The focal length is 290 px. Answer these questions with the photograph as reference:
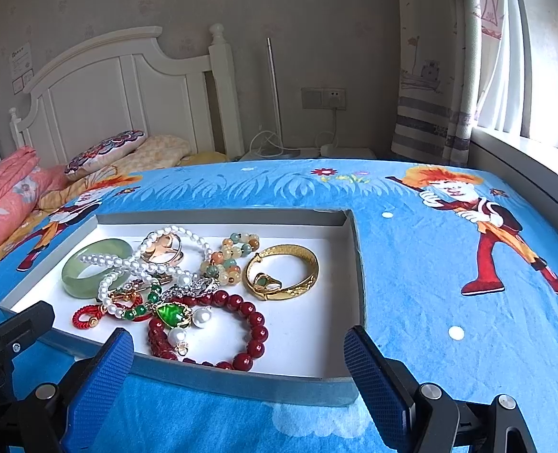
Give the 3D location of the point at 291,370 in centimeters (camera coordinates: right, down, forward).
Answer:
(0.9, 8.3, 15.6)

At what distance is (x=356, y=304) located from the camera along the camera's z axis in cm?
17.5

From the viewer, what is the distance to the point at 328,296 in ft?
0.683

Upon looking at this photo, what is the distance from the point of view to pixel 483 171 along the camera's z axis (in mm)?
451

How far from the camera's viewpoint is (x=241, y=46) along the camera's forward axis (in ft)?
3.340

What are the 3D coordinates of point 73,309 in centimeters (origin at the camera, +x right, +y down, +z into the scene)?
(-17.7, 7.0, 20.2)

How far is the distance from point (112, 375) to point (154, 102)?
1318 millimetres

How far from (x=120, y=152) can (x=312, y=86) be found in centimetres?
78.3

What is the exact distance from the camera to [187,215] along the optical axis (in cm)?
28.9

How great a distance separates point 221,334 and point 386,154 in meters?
1.123

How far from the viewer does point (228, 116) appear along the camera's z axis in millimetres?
1133

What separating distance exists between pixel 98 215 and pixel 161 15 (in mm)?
1171

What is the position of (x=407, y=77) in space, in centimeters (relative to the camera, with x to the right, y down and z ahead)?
(39.9, -45.3, 75.2)

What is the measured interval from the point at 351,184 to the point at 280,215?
6.57 inches

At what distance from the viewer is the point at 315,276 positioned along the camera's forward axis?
219 mm

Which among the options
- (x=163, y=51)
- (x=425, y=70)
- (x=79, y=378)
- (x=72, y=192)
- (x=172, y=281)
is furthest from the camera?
(x=163, y=51)

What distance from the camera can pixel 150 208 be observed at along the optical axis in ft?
1.246

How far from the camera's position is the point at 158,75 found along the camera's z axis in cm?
108.3

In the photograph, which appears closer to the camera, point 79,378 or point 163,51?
point 79,378

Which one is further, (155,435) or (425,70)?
(425,70)

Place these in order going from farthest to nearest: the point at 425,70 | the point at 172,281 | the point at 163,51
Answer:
1. the point at 163,51
2. the point at 425,70
3. the point at 172,281

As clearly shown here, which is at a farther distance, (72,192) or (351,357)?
(72,192)

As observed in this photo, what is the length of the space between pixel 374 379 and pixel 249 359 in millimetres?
91
